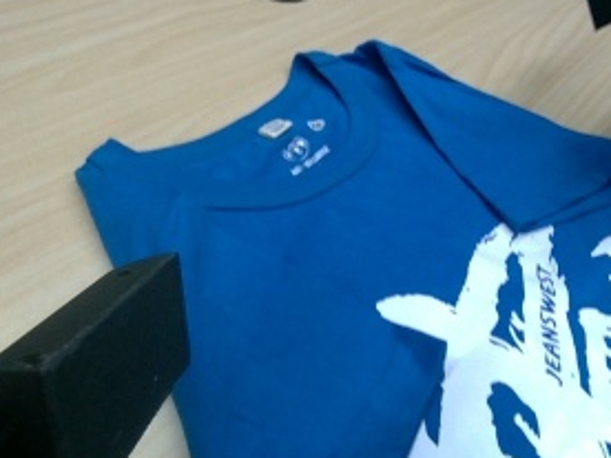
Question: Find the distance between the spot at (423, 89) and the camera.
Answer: Approx. 0.268 m.

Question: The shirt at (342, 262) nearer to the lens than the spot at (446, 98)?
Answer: Yep.

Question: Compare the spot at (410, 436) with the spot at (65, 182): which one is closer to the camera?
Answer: The spot at (410, 436).

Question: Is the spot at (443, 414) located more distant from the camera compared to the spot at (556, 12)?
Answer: Nope.

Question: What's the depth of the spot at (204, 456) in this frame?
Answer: Approx. 0.150 m.

